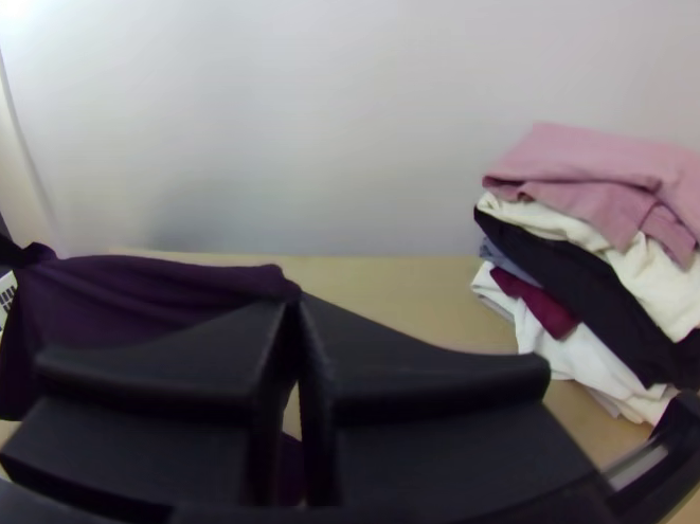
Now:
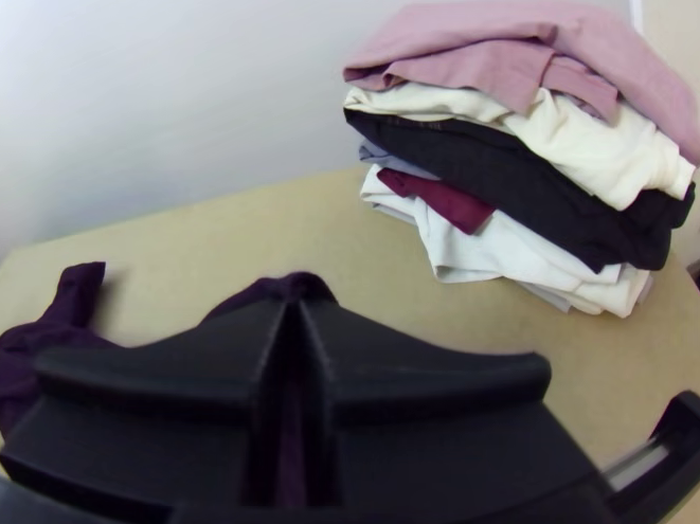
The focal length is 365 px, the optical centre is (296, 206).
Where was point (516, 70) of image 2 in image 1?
[623, 213]
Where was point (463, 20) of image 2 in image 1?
[589, 156]
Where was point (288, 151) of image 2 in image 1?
[407, 227]
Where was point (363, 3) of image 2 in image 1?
[500, 105]
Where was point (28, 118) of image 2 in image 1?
[162, 135]
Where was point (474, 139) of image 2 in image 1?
[579, 262]
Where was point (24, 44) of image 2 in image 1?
[173, 67]
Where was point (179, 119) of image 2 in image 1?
[314, 175]
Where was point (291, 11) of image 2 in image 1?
[436, 100]
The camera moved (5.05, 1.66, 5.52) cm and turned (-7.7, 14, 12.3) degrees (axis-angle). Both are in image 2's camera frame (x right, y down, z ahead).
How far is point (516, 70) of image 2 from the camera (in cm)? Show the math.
Same point in image 1: (623, 213)
Lens distortion: too large to triangulate
Depth ≈ 20.1 cm
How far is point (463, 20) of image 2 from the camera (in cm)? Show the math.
Same point in image 1: (589, 156)
Lens distortion: too large to triangulate
Depth ≈ 24.6 cm
